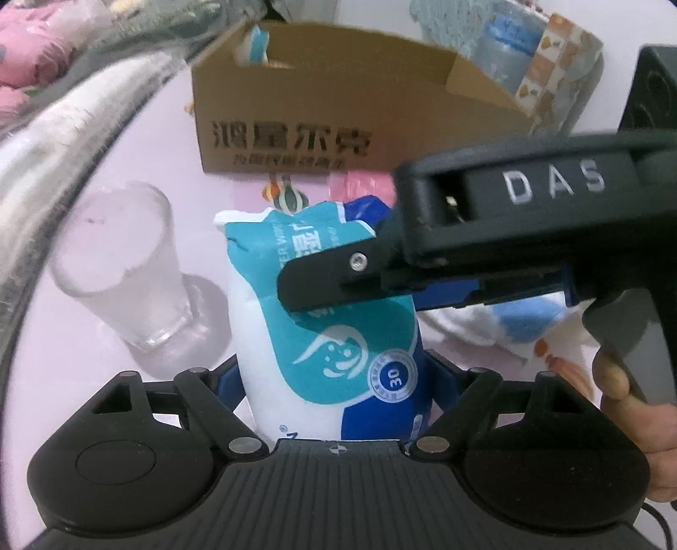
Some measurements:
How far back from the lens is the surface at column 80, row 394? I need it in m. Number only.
0.142
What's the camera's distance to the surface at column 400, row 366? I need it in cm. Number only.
11.5
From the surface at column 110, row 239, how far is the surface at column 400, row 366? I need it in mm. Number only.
179
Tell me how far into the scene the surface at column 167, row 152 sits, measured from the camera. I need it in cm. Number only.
28.0
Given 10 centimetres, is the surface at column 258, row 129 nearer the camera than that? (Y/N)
N
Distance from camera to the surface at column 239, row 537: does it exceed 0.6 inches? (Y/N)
Y
